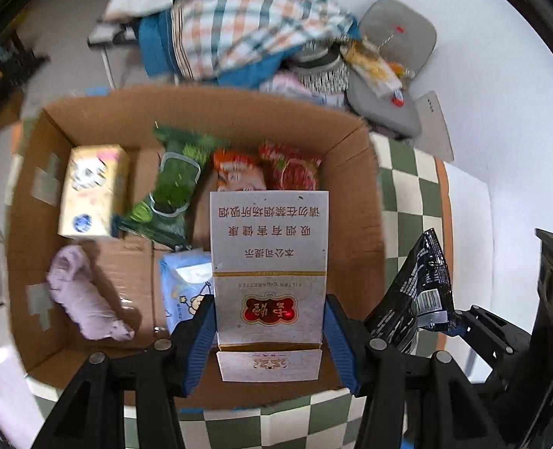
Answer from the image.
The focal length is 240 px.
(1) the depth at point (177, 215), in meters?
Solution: 0.211
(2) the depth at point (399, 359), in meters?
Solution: 0.062
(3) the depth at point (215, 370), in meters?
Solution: 0.186
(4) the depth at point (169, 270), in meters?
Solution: 0.205
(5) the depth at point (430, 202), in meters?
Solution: 0.393
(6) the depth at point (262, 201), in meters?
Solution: 0.099
